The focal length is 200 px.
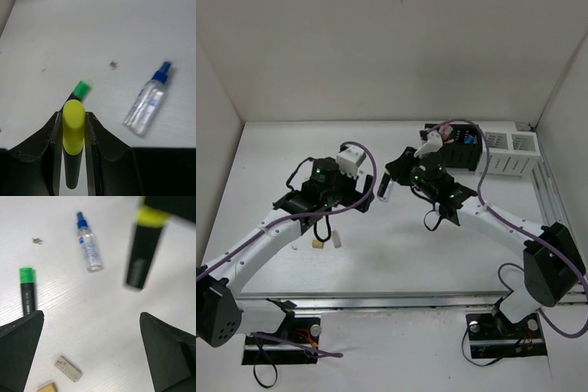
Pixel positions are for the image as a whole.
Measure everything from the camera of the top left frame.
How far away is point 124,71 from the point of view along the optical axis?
397mm

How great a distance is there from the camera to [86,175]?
0.367 metres

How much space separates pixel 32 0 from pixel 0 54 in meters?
0.219

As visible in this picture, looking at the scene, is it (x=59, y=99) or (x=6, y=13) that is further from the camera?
(x=6, y=13)

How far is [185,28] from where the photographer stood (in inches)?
14.42

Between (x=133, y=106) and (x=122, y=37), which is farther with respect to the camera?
(x=122, y=37)

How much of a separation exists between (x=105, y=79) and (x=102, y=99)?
0.043 meters

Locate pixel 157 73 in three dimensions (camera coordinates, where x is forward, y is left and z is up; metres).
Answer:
(0.340, -0.097, 0.041)

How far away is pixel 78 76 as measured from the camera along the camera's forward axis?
0.448 metres

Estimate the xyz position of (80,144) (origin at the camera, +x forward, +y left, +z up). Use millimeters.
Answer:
(140, 12, -32)

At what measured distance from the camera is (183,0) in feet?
1.263

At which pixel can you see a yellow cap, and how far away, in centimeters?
(73, 134), 13.1 centimeters

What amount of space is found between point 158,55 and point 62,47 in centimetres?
24.4

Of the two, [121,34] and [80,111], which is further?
[121,34]

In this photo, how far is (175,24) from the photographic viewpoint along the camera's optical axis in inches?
14.87

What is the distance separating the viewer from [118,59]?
1.351 ft

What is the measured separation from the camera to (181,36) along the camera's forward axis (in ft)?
1.199

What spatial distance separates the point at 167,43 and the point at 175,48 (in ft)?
0.063
